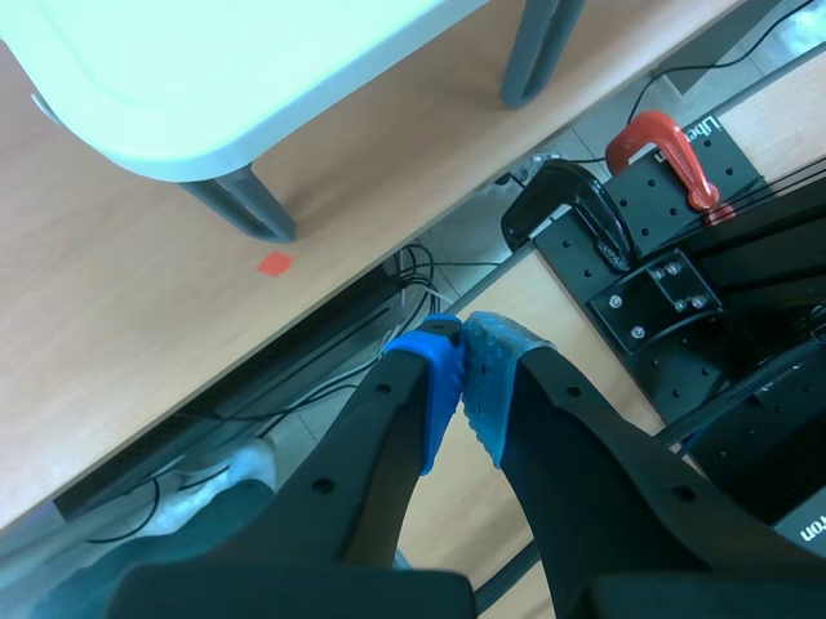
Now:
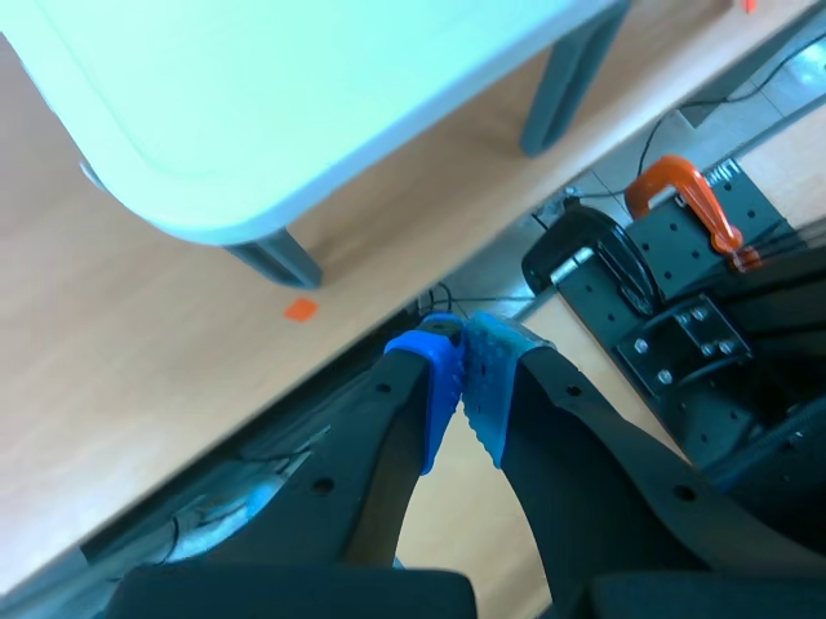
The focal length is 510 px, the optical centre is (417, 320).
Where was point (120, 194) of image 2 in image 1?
[71, 123]
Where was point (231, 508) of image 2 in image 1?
[213, 472]
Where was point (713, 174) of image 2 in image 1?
[693, 131]
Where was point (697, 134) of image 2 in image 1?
[684, 101]
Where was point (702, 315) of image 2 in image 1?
[676, 270]
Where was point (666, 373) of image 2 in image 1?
[640, 329]
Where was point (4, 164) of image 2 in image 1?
out of view
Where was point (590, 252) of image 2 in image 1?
[568, 207]
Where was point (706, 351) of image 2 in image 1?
[679, 307]
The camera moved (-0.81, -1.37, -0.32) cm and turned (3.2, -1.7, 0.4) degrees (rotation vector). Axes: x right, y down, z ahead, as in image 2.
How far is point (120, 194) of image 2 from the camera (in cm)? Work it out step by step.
Same point in image 1: (71, 123)
Lens distortion: small
Without the rotation = (71, 123) rotated by (-3.2, 1.7, -0.4) degrees = (98, 161)
Disparity in y = 161 − 194 = -33 px
Pixels from centre = 161 − 320 = -159 px
Depth = (focal length × move down − pixels from centre × move ahead) / disparity = (510 × (-1.37) − (-159) × (-0.32)) / (-33) = (-698.7 − 50.88) / (-33) = -749.58 / (-33) = 22.7 cm
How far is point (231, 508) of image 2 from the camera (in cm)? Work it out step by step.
Same point in image 1: (213, 472)
Lens distortion: small
Without the rotation = (213, 472) rotated by (-3.2, 1.7, -0.4) degrees = (228, 503)
Disparity in y = 503 − 508 = -5 px, too small to triangulate
Depth ≈ 103.2 cm
